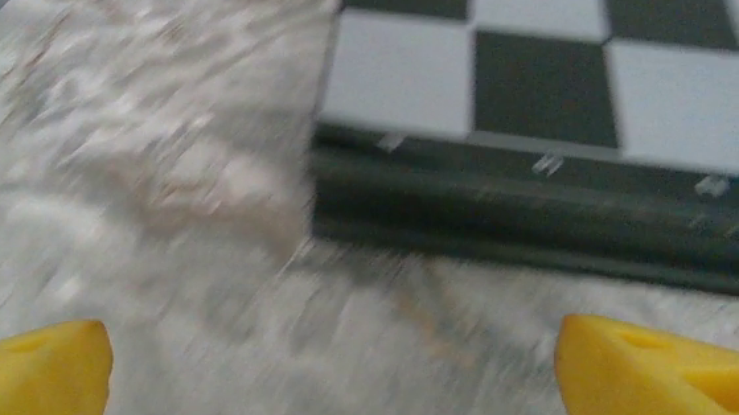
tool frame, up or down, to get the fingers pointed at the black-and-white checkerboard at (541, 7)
up
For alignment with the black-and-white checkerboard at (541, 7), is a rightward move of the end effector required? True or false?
true
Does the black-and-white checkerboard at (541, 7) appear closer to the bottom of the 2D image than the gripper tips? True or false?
false
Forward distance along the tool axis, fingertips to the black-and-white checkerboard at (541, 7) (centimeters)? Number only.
9.6
